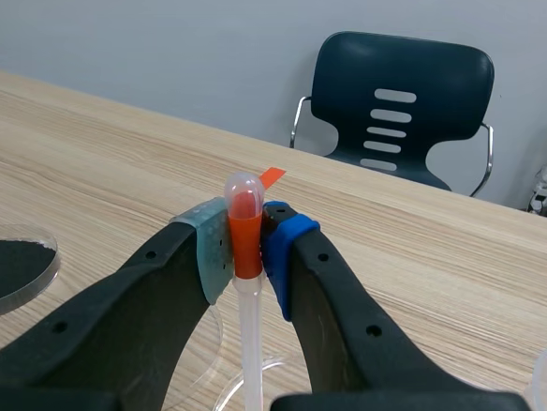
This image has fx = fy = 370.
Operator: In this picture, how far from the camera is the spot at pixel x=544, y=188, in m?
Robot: 1.413
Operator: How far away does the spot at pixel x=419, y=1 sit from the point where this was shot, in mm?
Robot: 997
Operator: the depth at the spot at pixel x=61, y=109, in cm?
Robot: 53.5
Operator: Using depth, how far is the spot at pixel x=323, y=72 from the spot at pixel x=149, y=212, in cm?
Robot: 72.7
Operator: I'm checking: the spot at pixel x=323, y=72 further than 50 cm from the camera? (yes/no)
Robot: yes
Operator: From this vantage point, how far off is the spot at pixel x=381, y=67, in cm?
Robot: 91.3
